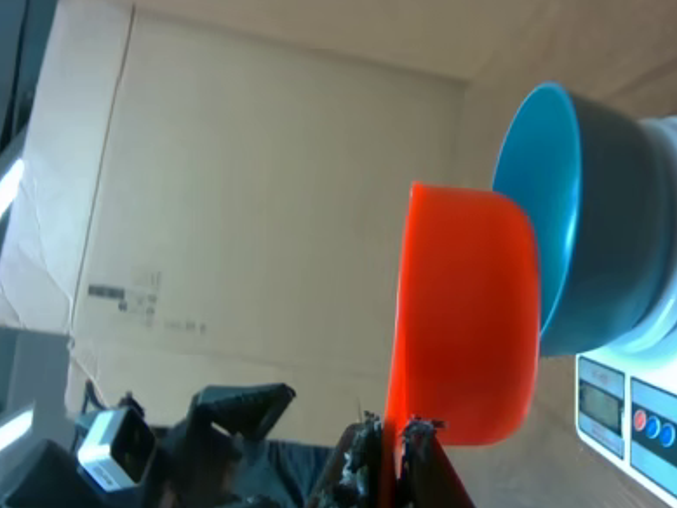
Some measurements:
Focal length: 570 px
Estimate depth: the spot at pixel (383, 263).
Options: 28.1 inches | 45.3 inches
45.3 inches

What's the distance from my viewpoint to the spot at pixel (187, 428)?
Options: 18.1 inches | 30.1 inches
18.1 inches

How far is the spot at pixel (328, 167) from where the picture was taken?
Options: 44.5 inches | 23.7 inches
44.5 inches

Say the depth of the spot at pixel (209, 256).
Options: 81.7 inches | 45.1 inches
45.1 inches

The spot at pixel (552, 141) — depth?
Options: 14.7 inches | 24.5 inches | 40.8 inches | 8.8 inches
14.7 inches

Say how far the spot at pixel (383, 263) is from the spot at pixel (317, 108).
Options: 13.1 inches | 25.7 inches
13.1 inches

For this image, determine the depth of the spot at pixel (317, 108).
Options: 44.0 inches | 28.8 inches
44.0 inches

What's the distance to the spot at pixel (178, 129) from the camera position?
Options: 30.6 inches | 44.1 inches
44.1 inches

